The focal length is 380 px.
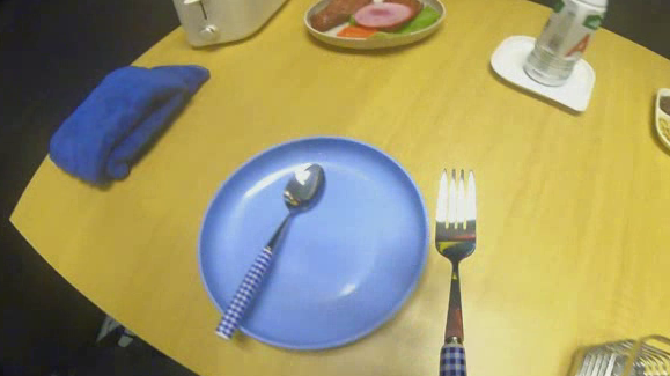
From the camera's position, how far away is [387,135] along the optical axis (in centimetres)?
35.1

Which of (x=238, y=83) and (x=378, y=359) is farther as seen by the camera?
(x=238, y=83)

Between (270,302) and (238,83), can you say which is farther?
(238,83)

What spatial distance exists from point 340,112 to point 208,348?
0.275 metres

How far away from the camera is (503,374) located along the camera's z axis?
0.248 metres

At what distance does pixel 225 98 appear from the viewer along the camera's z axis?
417 millimetres

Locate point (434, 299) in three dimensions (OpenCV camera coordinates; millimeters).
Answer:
(78, 102, 283)

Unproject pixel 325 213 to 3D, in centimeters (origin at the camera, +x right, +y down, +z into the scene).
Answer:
(-0.8, 2.5, 32.9)

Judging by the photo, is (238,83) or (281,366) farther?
(238,83)

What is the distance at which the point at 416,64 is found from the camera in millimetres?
408

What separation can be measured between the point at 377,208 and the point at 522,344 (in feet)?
0.599

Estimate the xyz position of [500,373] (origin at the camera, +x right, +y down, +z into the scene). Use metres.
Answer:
(0.128, 0.170, 0.249)

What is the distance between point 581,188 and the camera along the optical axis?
12.26 inches

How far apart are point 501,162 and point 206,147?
0.294 metres

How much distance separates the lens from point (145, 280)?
330mm

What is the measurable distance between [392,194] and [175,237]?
0.213 metres

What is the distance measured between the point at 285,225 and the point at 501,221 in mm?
189

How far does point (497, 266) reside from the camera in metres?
0.293

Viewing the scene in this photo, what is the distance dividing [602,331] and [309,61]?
45.1cm

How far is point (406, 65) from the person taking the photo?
408 mm

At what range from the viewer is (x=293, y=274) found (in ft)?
1.014
